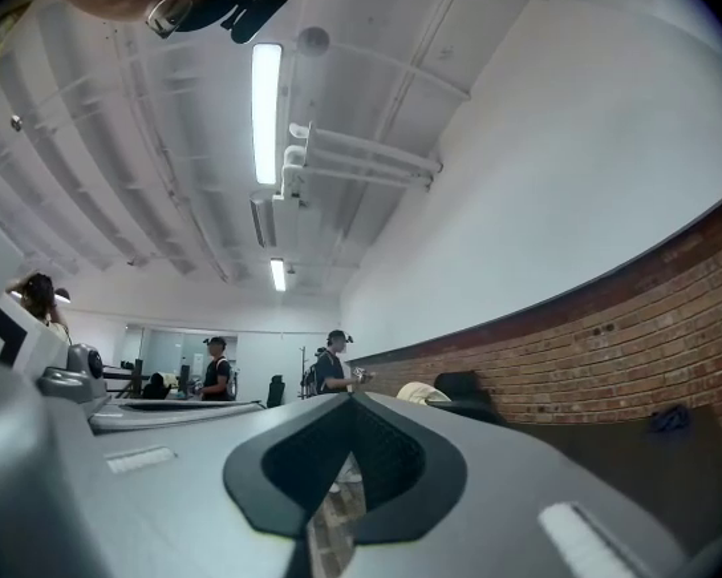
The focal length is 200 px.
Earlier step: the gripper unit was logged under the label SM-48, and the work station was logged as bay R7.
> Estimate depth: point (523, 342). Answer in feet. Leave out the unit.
3.4
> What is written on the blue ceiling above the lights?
The ceiling is white, with no visible writing.
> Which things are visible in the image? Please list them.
Gripper, people, ceiling lights, pipes, brick wall
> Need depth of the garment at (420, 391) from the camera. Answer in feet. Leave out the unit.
1.4
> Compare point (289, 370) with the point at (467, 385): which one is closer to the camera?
point at (467, 385)
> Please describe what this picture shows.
The picture is a wide-angle view past a grey device with dark gripper fingers, showing a room with a white ceiling, a partly brick wall and several people in the background.
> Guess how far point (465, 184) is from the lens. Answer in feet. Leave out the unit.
4.5
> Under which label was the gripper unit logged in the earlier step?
The gripper unit was logged under the label SM-48.
